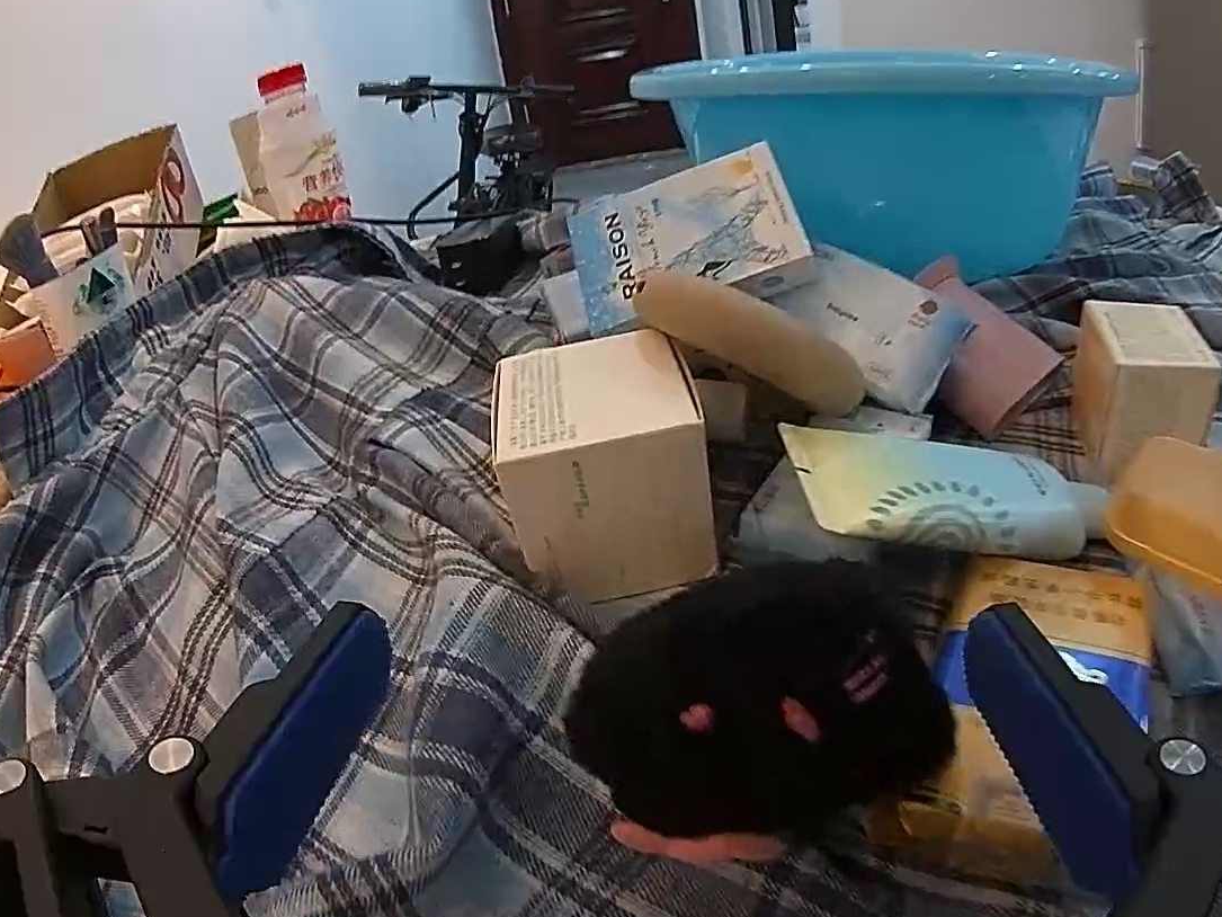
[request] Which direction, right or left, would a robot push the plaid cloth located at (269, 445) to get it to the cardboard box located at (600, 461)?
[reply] right
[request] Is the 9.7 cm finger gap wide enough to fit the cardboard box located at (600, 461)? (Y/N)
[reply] Y
